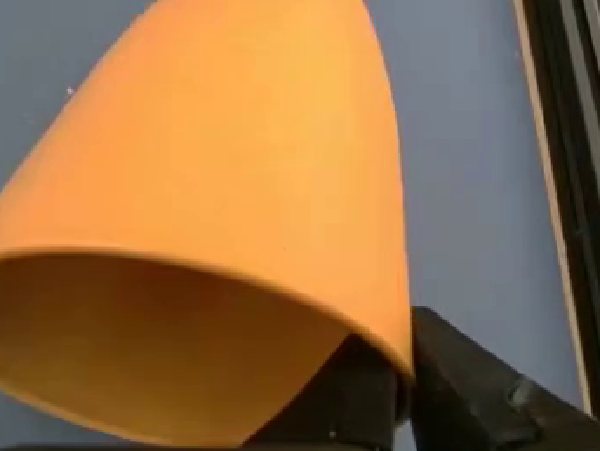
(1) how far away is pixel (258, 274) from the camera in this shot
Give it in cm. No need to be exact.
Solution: It's roughly 7 cm from the lens.
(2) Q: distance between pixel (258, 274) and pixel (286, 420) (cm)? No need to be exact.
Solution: Just about 2 cm.
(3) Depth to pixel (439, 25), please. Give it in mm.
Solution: About 213 mm from the camera.
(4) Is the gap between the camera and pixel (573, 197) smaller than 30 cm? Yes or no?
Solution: yes
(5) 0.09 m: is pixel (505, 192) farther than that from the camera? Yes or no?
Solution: yes
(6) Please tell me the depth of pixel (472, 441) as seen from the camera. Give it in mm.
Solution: Depth: 64 mm.
